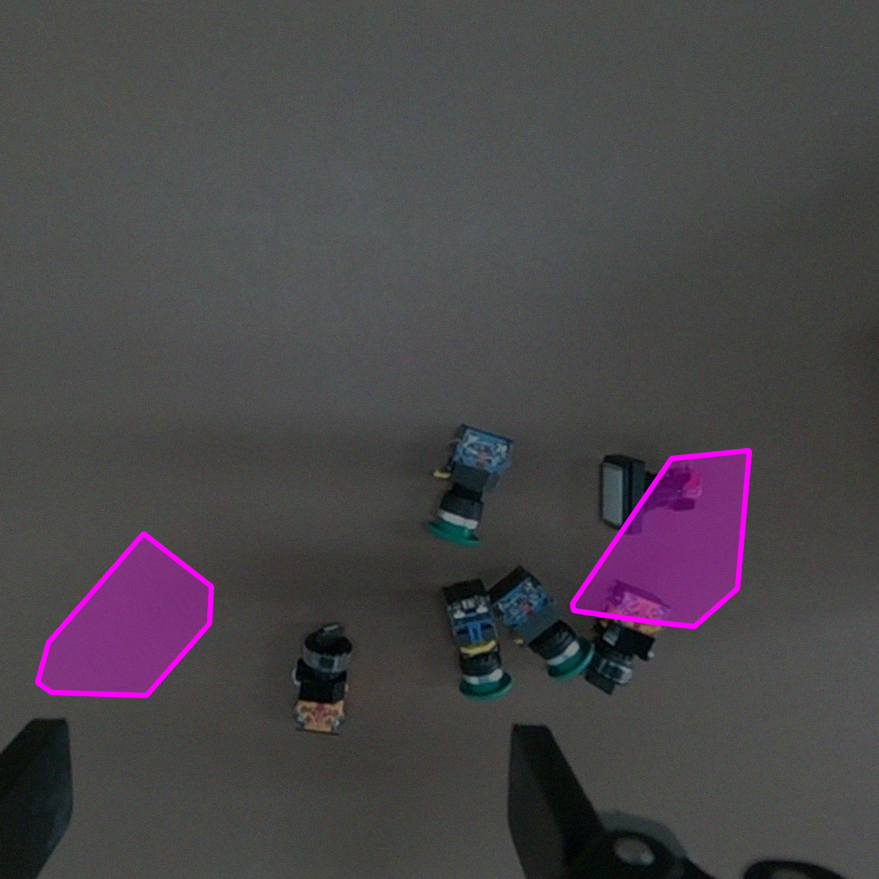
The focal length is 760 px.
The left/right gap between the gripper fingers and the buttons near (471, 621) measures 10 cm right.
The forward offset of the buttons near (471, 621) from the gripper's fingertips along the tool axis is 35 cm.
